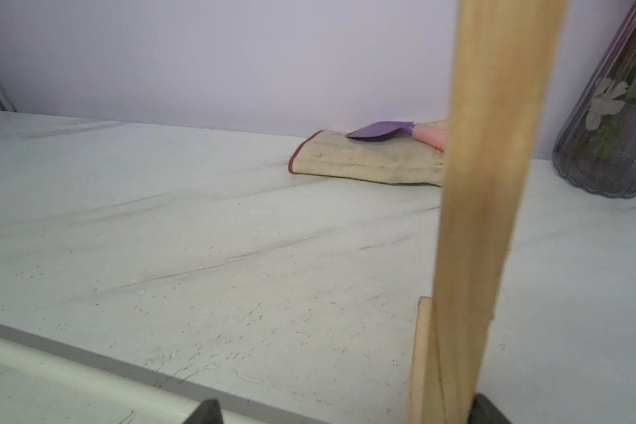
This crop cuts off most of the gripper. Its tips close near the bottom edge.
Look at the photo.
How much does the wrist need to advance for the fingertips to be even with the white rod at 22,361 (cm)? 10.3 cm
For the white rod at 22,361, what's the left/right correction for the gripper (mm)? 221 mm left
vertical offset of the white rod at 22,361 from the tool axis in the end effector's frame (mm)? 95 mm down
